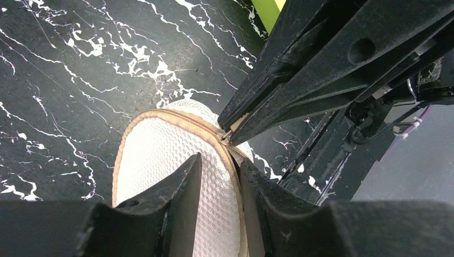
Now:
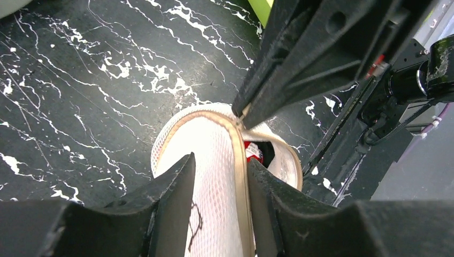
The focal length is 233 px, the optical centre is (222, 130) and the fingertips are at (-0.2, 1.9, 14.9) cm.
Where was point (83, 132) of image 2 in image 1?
[43, 118]
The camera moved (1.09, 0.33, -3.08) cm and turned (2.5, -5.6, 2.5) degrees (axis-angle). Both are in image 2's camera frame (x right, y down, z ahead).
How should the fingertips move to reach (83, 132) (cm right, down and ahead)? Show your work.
Same point in image 1: (43, 118)
Lens distortion: small
Corrected for the turn = (43, 118) rotated by (-2.5, 5.6, -2.5) degrees = (77, 135)
Disparity in x = 77 - 83 = -6 px, too small to triangulate
Depth by eye ≈ 32.3 cm
Right of the camera ≈ -19.6 cm
Down from the camera ≈ 0.3 cm
From the fingertips = (right, down, depth) - fingertips = (-19.6, 0.3, 32.3) - (-0.2, 1.9, 14.9) = (-19.4, -1.6, 17.4) cm
Would the fingertips close on that exact spot? no
